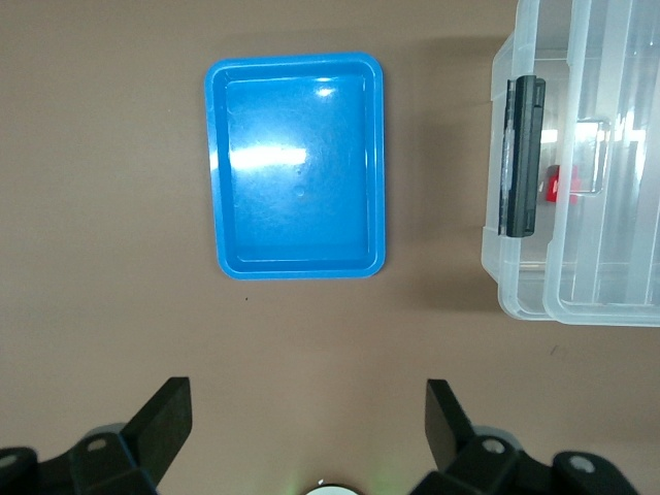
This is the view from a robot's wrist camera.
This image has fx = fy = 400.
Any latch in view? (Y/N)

Y

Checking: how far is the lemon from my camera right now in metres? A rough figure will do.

no lemon in view

